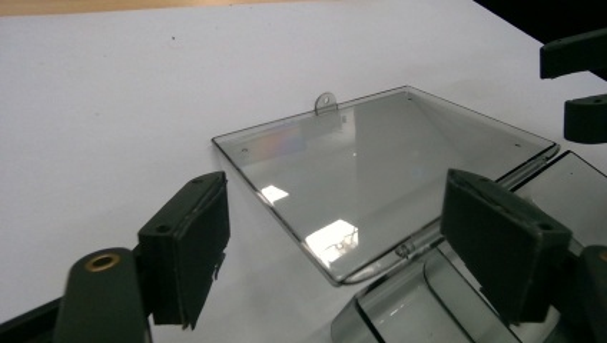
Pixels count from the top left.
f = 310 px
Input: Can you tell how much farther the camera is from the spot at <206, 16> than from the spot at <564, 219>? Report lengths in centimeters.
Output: roughly 8.6 centimeters
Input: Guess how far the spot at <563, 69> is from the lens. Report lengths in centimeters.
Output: roughly 21.2 centimeters
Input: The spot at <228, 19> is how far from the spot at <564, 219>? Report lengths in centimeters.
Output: roughly 31.8 centimeters
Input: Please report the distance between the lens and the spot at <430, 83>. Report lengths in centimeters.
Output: roughly 29.7 centimeters
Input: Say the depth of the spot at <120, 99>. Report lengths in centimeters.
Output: roughly 20.3 centimeters
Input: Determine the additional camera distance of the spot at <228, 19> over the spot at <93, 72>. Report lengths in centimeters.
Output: roughly 8.3 centimeters
